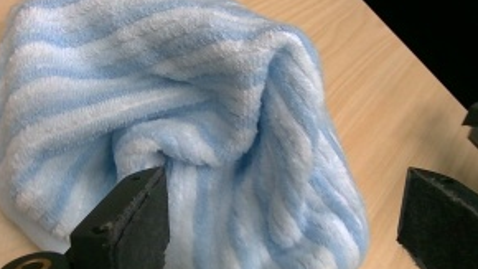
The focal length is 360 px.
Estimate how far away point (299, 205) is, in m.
0.15
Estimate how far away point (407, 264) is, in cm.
25.9
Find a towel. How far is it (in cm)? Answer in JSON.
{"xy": [177, 127], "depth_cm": 16.0}
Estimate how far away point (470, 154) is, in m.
0.36
